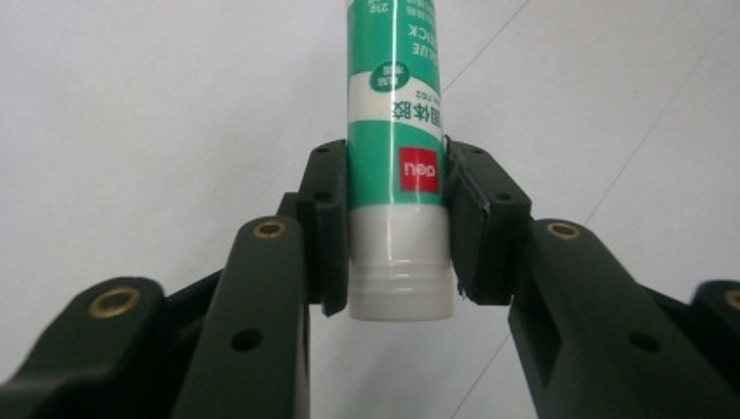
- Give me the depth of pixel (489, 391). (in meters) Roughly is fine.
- Roughly 0.15 meters.
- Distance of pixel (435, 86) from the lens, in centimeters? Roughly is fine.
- Roughly 9 centimeters.
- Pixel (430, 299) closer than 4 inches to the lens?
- Yes.
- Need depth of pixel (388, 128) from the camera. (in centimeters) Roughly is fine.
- Roughly 8 centimeters.
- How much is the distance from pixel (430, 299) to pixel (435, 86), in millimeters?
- Roughly 49 millimeters.
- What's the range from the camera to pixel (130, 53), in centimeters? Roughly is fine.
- Roughly 21 centimeters.
